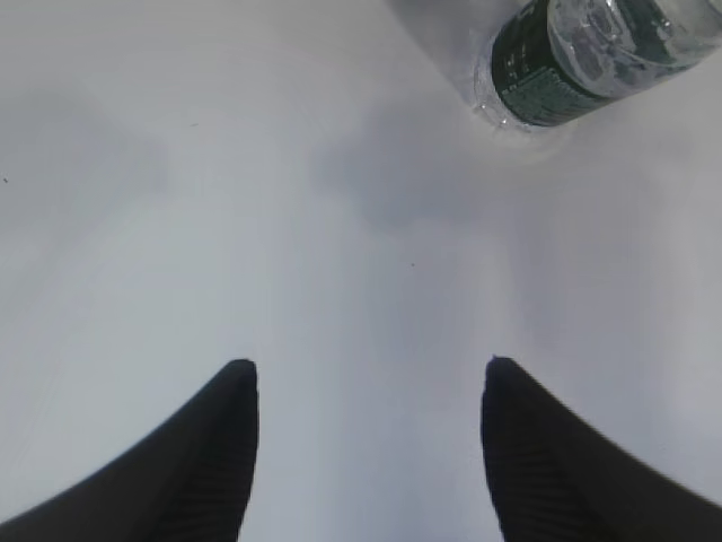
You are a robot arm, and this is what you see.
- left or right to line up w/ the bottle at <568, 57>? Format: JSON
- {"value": "right"}
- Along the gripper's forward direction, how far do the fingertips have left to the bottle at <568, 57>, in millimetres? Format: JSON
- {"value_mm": 148}
